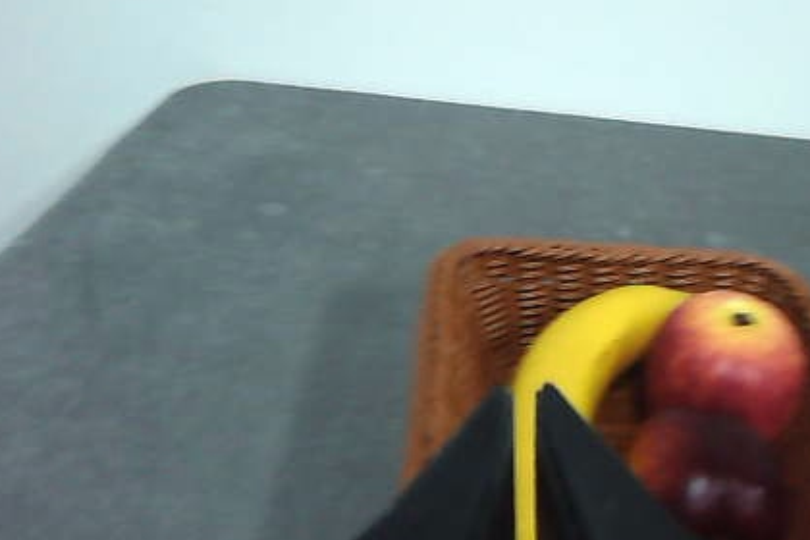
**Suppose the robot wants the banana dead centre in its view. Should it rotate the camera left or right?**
right

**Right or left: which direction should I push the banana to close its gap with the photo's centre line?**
left

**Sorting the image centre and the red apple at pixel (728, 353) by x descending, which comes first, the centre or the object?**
the object

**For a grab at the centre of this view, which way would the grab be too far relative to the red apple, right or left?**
left

